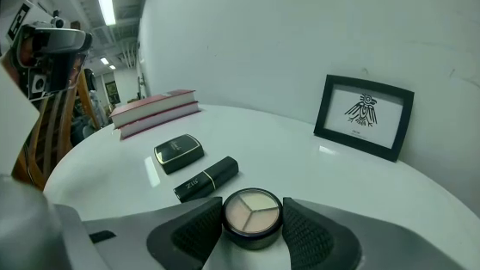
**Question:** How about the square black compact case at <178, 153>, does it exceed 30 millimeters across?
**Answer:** Yes

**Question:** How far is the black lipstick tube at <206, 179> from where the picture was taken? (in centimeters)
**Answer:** 12.8 centimeters

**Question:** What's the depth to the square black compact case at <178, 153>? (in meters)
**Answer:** 0.172 meters

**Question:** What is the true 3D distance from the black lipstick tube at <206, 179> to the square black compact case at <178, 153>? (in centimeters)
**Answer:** 7.3 centimeters

